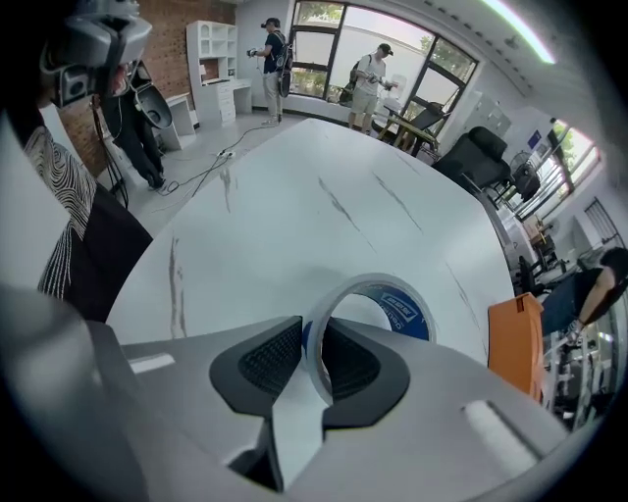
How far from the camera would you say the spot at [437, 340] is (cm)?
12.8 cm

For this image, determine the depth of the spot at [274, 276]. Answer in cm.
14.0 cm

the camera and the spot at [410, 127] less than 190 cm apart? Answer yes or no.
Yes

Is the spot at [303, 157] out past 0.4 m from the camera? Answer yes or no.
No

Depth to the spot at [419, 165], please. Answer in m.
0.357 m

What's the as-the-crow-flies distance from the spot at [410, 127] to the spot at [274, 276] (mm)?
1469 mm

